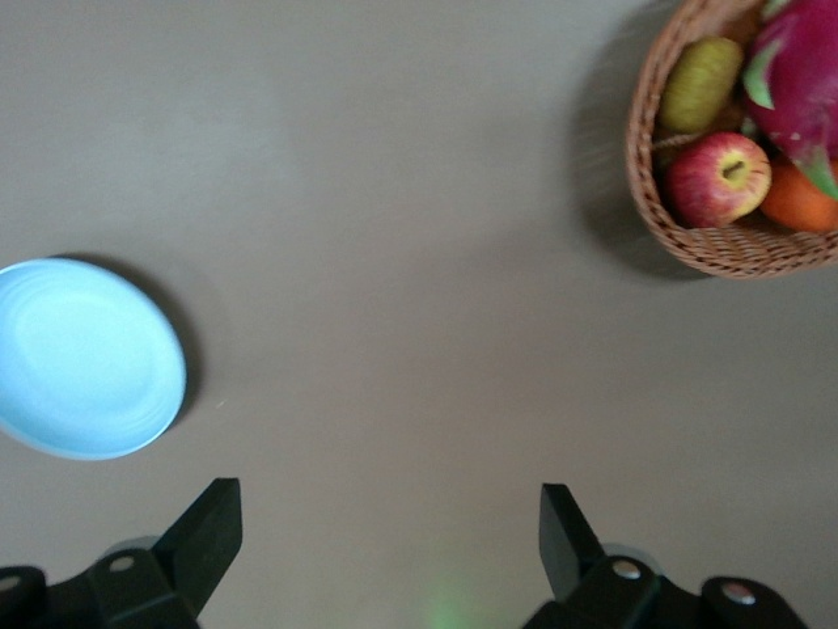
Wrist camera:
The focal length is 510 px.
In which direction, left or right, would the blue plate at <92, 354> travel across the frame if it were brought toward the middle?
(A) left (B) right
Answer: B
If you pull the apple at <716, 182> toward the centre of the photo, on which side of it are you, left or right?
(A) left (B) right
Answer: A
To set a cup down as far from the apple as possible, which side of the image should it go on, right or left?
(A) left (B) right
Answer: A
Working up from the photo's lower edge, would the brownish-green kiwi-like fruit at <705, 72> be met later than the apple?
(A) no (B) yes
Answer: B
